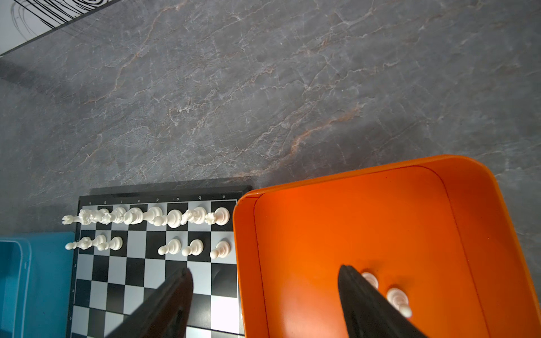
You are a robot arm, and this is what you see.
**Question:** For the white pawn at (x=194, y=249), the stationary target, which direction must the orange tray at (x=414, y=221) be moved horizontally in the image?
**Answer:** Left.

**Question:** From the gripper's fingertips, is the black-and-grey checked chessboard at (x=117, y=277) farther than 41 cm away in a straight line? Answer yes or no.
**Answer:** No.

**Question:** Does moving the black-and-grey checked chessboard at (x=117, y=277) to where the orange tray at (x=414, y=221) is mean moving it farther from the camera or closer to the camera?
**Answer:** Closer.

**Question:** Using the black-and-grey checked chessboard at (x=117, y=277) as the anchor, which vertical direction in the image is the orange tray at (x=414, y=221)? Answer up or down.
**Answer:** Up.

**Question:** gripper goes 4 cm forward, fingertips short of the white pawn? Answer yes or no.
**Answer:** Yes.

